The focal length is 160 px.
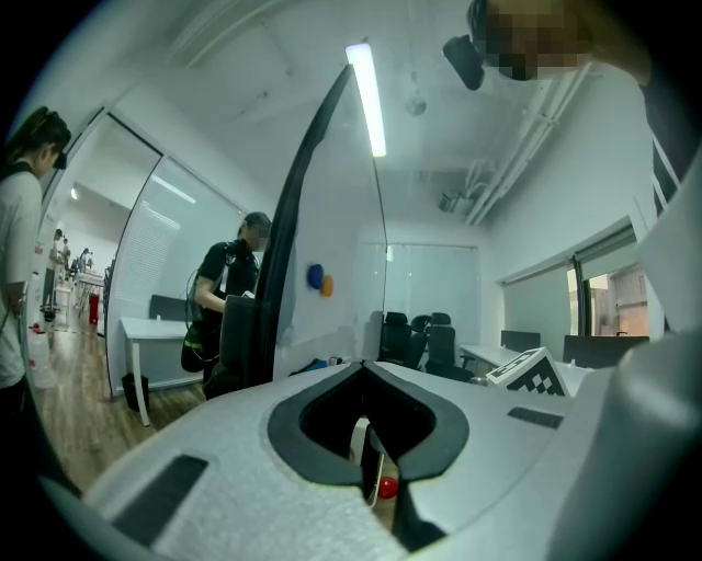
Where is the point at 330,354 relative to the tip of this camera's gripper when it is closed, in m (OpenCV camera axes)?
(-0.048, 0.066, 0.144)

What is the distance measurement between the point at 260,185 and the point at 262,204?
31.6cm

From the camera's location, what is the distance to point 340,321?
0.29 m

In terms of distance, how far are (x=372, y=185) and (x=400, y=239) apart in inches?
92.91

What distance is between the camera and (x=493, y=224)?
2.31m

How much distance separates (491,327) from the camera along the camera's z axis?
2.11 m

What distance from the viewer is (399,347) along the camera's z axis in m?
2.04

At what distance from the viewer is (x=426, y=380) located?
84mm

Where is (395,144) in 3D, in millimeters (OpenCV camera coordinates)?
(615, -2101, 2080)

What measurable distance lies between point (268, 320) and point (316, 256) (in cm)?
10.3

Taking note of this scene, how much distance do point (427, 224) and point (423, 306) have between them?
57.01 inches

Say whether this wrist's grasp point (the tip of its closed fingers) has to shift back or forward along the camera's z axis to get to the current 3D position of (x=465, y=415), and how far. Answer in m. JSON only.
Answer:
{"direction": "back", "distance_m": 0.063}

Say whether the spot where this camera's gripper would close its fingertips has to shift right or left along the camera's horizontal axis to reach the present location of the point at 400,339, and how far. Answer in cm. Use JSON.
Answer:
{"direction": "right", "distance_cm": 60.8}

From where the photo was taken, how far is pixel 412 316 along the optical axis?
243.3 centimetres

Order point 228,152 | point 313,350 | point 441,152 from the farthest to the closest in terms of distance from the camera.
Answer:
point 441,152
point 228,152
point 313,350

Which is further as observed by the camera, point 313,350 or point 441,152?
point 441,152

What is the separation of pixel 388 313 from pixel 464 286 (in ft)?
4.29

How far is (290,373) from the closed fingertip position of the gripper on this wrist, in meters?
0.09

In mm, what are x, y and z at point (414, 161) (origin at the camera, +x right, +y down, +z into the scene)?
(980, -1994, 2331)

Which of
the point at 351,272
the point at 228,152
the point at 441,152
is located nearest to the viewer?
the point at 351,272

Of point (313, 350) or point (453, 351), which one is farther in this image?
point (453, 351)

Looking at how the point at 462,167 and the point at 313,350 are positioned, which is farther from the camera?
the point at 462,167

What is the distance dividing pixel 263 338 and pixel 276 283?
0.149 feet

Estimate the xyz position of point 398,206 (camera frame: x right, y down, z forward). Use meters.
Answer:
(0.821, -1.409, 2.927)

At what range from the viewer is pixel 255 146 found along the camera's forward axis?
74.99 inches

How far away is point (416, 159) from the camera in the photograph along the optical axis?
89.46 inches

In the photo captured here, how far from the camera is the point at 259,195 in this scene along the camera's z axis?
91.44 inches
